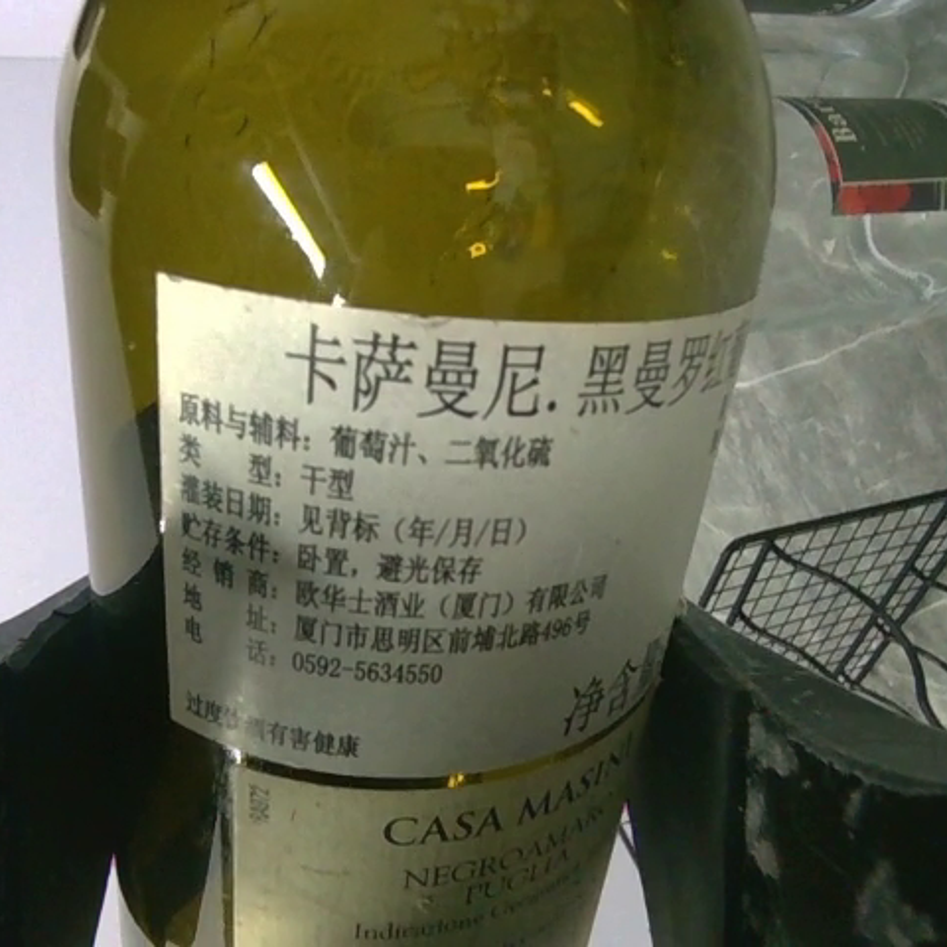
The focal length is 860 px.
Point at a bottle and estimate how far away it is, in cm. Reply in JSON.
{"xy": [415, 202], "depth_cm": 6.5}
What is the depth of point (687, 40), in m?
0.071
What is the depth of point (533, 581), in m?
0.075
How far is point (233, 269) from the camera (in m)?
0.066
